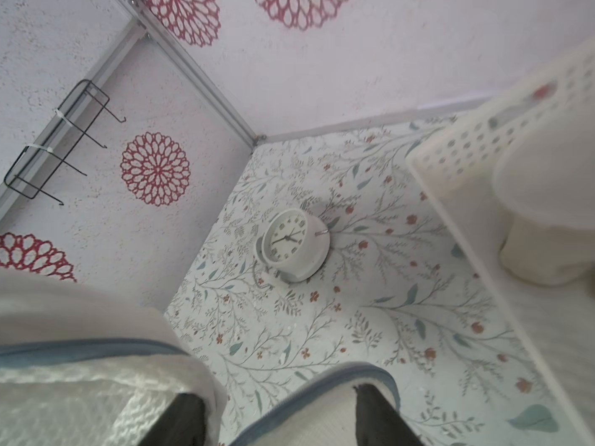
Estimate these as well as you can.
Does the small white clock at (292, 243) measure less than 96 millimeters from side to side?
no
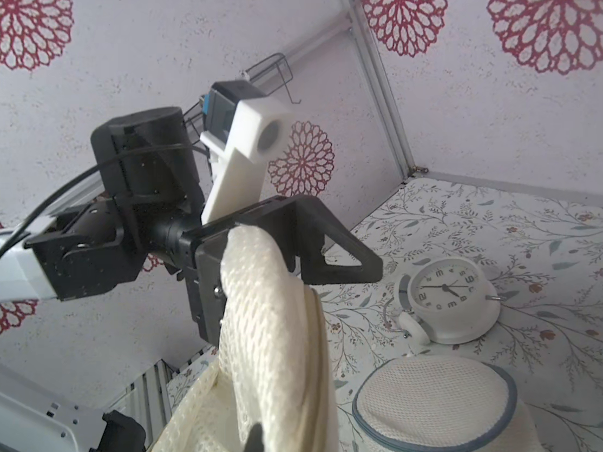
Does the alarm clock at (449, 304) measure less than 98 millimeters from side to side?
no
